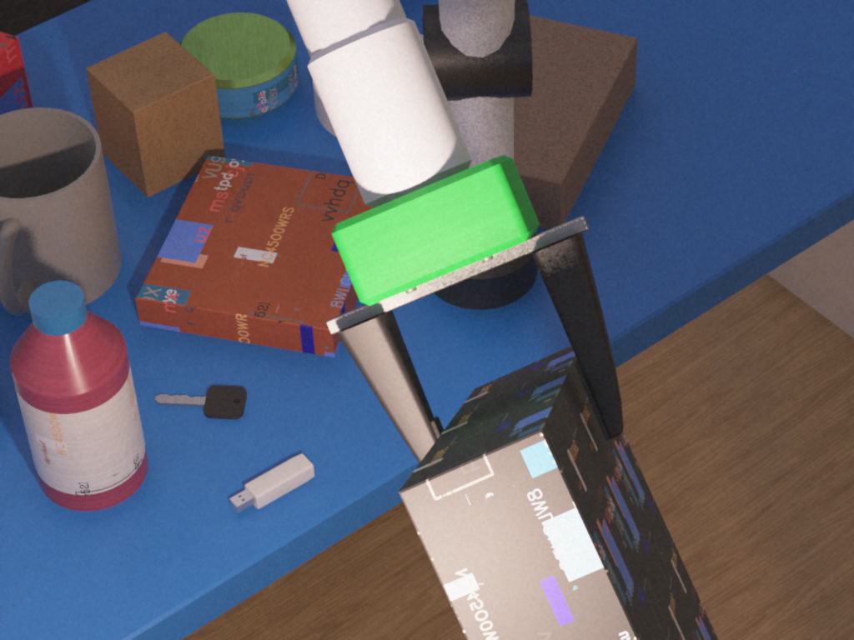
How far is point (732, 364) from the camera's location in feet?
7.743

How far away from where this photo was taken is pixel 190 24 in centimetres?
154.8

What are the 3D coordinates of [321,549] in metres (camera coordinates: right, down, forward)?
(-0.062, 0.135, 1.229)

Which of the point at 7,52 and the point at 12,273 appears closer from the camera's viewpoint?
the point at 12,273

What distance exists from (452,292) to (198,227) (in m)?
0.173

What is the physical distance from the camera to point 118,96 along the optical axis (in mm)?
1372

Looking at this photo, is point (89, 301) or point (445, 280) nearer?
point (445, 280)

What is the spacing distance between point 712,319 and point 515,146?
1079mm

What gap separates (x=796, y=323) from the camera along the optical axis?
240.2 cm

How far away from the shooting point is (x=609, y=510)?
0.825 metres

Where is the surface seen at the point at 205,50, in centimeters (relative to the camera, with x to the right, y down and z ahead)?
(-15.5, -18.9, 146.9)

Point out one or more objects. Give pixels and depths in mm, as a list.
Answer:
- plug (273, 483): 1216 mm
- box (156, 112): 1373 mm

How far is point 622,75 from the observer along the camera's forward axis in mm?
1435

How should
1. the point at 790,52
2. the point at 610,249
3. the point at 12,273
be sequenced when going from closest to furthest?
the point at 12,273 < the point at 610,249 < the point at 790,52

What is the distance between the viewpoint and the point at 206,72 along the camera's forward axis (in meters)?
1.386

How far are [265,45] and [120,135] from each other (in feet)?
0.443

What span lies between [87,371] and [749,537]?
117.4cm

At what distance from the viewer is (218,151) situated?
4.690 ft
